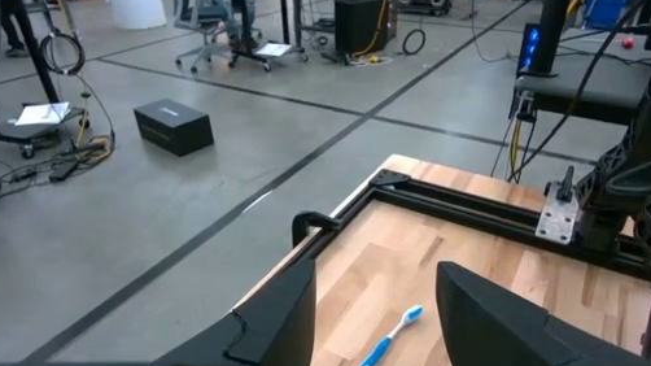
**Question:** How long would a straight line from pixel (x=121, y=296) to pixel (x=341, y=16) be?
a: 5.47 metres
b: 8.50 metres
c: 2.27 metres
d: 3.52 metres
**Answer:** d

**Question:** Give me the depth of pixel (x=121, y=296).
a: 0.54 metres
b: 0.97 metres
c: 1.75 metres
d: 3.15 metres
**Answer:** c

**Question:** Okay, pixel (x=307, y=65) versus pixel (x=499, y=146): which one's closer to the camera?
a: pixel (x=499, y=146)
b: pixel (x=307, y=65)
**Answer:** a

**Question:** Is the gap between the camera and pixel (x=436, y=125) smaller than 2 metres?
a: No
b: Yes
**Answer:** a

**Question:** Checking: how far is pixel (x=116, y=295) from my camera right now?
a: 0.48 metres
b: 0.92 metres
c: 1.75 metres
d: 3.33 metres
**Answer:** c

